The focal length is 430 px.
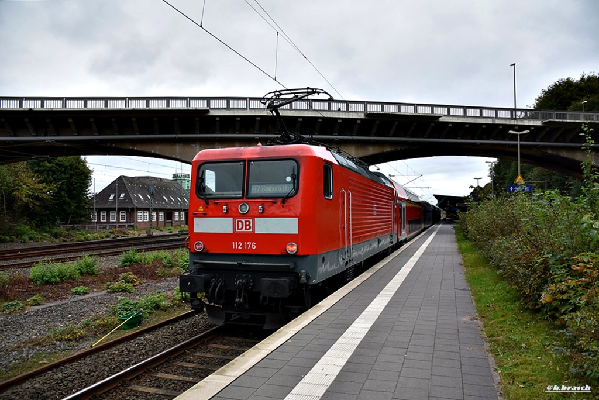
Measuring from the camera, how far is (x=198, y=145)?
1055 inches

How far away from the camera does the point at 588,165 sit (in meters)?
6.17

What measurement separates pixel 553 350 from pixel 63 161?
5136cm

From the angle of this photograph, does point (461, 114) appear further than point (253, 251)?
Yes

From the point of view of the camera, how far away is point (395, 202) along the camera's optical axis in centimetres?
1853

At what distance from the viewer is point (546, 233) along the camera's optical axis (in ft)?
21.8

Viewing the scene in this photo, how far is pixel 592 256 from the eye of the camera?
4477 mm

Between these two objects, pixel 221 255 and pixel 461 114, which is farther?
pixel 461 114

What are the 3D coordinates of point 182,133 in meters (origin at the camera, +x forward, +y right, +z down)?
(26.28, -7.11, -4.03)

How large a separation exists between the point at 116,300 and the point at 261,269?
561 cm

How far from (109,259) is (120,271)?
344 cm

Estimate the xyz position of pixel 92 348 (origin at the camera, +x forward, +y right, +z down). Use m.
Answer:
(6.90, -3.30, 2.36)

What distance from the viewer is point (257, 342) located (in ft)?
23.9

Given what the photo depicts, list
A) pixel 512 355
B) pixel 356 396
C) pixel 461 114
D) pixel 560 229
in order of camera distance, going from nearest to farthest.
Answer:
1. pixel 356 396
2. pixel 512 355
3. pixel 560 229
4. pixel 461 114

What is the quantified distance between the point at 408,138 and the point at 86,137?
64.3 feet

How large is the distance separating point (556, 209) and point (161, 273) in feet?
39.5

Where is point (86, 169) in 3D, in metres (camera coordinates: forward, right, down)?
(48.69, -23.90, -3.39)

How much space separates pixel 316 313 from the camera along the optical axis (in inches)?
279

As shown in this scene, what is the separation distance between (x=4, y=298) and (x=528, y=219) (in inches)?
468

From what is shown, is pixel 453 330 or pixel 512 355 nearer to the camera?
pixel 512 355

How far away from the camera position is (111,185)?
56969 millimetres

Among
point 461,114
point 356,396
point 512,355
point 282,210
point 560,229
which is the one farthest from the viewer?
point 461,114

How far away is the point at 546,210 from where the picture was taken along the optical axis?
6.68 meters
